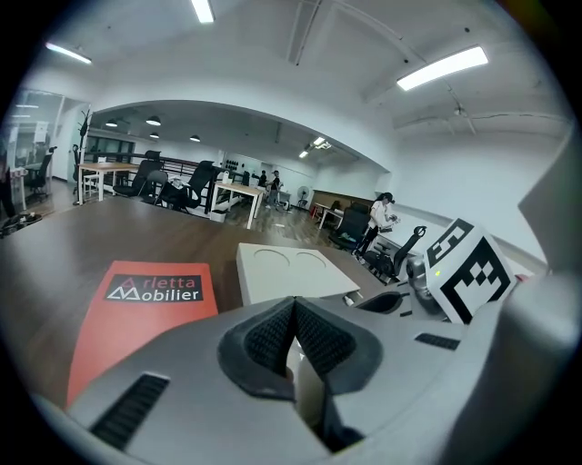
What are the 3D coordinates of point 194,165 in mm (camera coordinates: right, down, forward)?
(-1671, -1141, 1941)

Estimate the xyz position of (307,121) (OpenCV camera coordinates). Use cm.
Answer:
(28.0, -184.5, 191.0)

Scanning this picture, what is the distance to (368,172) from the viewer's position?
333.5cm

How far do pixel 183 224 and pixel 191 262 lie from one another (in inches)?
8.54

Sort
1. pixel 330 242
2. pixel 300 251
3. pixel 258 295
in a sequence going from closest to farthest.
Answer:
pixel 258 295, pixel 300 251, pixel 330 242

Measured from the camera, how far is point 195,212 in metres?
2.166

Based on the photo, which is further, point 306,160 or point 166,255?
point 306,160

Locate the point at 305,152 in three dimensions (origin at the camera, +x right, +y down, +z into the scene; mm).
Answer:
(533, -3014, 4737)

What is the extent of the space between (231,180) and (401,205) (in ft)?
10.695

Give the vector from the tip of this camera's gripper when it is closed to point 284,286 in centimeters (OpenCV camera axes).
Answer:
(-1.9, 3.7, 10.5)

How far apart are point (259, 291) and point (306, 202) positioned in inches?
224.00

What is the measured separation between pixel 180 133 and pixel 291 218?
5332 millimetres

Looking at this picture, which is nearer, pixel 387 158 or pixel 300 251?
pixel 300 251

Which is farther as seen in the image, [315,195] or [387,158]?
[315,195]

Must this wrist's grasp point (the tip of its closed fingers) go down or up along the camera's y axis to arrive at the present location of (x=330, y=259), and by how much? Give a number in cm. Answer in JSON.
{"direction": "down", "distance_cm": 5.4}

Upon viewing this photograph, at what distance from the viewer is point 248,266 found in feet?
0.775

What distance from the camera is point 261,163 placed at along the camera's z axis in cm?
492.7

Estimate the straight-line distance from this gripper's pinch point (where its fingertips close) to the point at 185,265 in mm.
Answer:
202

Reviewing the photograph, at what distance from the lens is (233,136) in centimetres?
421.2

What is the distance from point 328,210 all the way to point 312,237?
4.220ft

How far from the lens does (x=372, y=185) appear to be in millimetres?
3177

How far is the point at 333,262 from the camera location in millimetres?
495

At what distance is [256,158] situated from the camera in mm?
4748

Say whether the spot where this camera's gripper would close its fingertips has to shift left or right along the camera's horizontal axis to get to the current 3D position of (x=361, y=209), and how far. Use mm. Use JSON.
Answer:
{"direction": "right", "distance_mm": 1235}

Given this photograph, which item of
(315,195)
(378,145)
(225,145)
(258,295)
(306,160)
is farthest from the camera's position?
(315,195)

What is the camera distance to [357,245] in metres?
2.164

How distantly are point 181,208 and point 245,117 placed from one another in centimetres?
434.5
